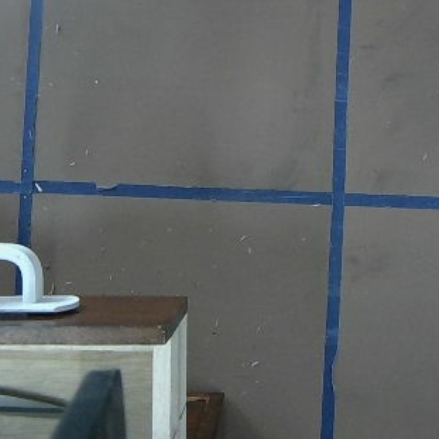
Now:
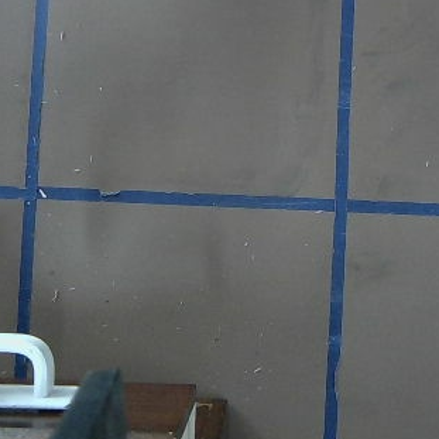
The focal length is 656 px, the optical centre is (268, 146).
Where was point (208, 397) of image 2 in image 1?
[205, 390]
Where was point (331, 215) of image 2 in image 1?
[328, 208]
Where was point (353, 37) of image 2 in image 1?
[351, 30]
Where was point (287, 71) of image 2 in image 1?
[284, 64]
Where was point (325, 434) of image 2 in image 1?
[322, 427]
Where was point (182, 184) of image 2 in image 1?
[179, 177]
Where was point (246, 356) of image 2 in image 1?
[243, 350]
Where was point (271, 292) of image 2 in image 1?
[268, 286]
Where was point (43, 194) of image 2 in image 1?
[38, 188]
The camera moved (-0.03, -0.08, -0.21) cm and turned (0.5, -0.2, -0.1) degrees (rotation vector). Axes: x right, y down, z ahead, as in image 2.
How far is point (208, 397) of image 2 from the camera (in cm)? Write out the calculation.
Match in image 1: (205, 390)
Lens distortion: small
With the camera's turn undone = (205, 390) rotated by (-0.5, 0.2, 0.1) degrees = (207, 396)
Disparity in x = 207 - 208 = -1 px, too small to triangulate
Depth ~ 51.0 cm
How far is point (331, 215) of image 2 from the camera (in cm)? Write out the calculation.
Match in image 1: (328, 208)
Lens distortion: small
With the camera's turn undone = (328, 208) rotated by (-0.5, 0.2, 0.1) degrees = (330, 214)
Disparity in x = 330 - 331 = -1 px, too small to triangulate
Depth ~ 51.2 cm
